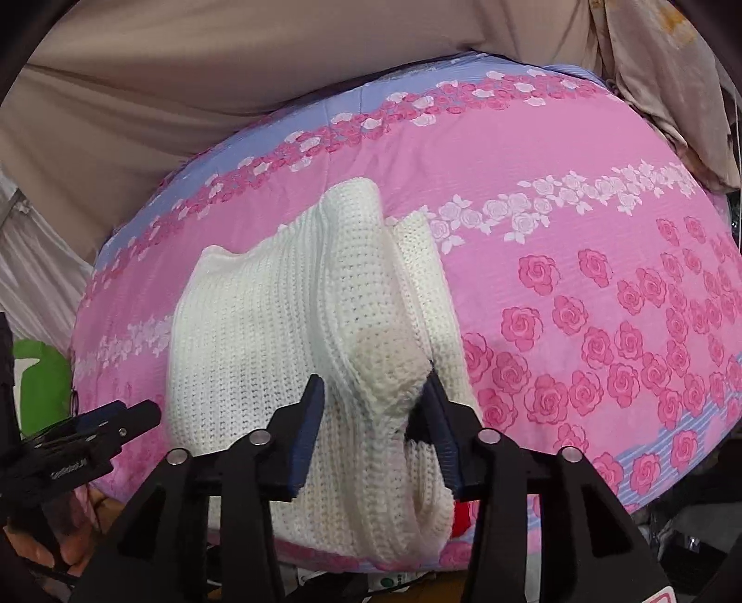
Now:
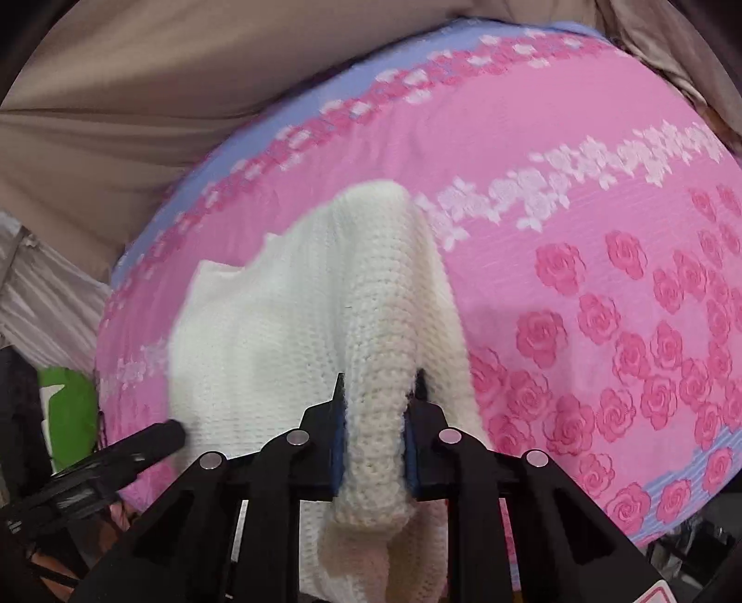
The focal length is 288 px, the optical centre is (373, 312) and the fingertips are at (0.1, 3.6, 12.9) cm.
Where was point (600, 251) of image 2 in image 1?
[572, 263]
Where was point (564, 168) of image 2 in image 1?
[547, 194]
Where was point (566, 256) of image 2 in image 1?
[544, 265]
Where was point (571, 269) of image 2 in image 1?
[547, 275]
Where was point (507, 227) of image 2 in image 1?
[496, 238]
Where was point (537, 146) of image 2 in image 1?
[527, 174]
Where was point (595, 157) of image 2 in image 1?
[575, 188]
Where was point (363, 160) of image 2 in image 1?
[372, 170]
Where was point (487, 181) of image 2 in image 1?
[482, 200]
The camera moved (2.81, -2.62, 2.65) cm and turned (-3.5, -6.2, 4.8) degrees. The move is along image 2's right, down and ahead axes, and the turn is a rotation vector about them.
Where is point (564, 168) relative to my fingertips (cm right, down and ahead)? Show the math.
Same point in image 1: (547, 194)
Lens distortion: too large to triangulate
Estimated depth ≈ 18.0 cm
Right of the camera ≈ 16.1 cm
Down from the camera ≈ -12.1 cm
From the fingertips = (right, down, depth) - fingertips = (16.1, -12.1, 18.0) - (0.1, 3.6, 12.9) = (16.0, -15.7, 5.1) cm
Is that point where the fingertips would close? no
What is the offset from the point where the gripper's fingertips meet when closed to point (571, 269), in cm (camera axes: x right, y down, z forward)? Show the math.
Same point in image 1: (547, 275)
Lens distortion: large, but it mostly cancels out here
Without the rotation = (547, 275) rotated by (3.5, 6.2, -4.8) degrees = (590, 236)
Parallax in y = 236 - 269 = -33 px
Pixels from centre = 236 - 312 = -76 px
Depth = (focal length × move down - pixels from centre × move ahead) / parallax = (288 × (-2.62) - (-76) × 2.65) / (-33) = (-754.56 - (-201.4)) / (-33) = -553.16 / (-33) = 16.8 cm
Right of the camera ≈ 14.1 cm
Down from the camera ≈ -3.0 cm
From the fingertips = (right, down, depth) - fingertips = (14.1, -3.0, 16.8) - (0.1, 3.6, 12.9) = (14.0, -6.6, 3.9) cm
Is that point where the fingertips would close? no
